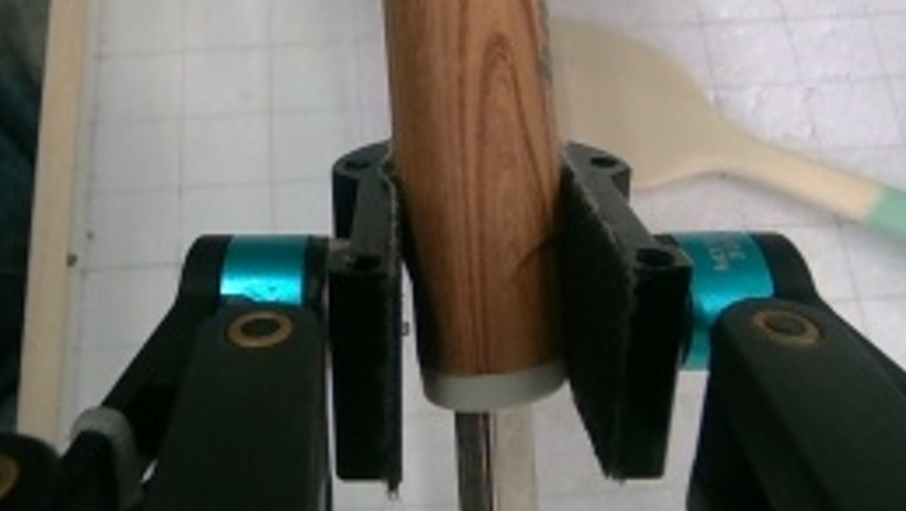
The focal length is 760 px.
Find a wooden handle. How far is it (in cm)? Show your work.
Position in the image: (473, 141)
Opposite edges: (392, 86), (546, 77)
Size in pixels = sqrt((546 - 392)^2 + (86 - 77)^2) = 154 px
True size: about 1.8 cm
Distance from the camera = focal length * true size / size in pixels = 760 * 1.8 / 154 = 8.9 cm
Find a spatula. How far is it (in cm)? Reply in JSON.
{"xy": [634, 110], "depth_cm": 19.4}
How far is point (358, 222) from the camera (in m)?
0.087
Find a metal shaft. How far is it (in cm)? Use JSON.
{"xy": [494, 432], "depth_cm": 9.5}
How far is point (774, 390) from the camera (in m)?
0.062
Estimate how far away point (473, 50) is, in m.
0.087
